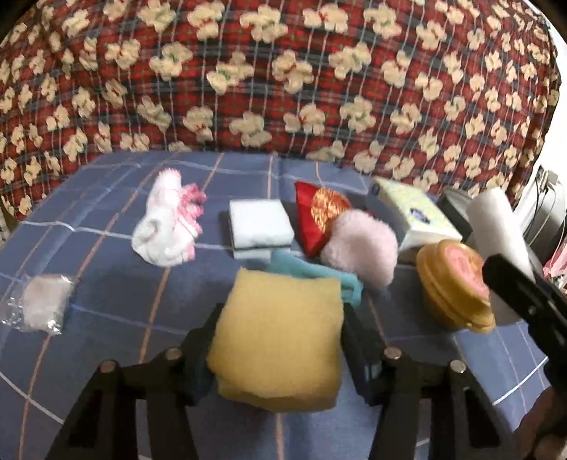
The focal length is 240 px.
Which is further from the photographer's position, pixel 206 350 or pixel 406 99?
pixel 406 99

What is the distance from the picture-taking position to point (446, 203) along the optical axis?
0.942ft

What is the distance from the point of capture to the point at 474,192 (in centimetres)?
51.8

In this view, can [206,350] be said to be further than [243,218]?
No

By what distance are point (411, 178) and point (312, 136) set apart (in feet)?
0.90

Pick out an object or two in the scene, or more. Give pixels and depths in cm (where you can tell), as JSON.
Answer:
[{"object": "teal cloth", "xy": [316, 272]}, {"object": "pink fluffy ball", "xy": [359, 248], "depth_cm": 19.4}, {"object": "bed", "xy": [97, 186], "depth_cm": 26.6}, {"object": "folded yellow cloth", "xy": [277, 339], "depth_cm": 9.0}]

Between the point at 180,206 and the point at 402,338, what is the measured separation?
0.23 metres

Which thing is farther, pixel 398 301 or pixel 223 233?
pixel 223 233

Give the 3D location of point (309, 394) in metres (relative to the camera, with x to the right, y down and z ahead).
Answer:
(0.010, 0.064, 0.075)

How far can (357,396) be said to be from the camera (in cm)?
12.0

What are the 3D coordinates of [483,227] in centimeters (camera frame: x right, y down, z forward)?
(11.2, -0.4, 9.6)

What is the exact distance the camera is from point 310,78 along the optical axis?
1.109ft

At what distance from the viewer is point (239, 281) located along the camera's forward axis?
114 millimetres

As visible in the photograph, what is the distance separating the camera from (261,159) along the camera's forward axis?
0.41 meters

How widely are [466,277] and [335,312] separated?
0.15 meters

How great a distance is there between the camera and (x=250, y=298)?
106mm

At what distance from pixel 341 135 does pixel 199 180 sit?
0.28m

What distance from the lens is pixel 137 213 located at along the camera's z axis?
23.3 centimetres
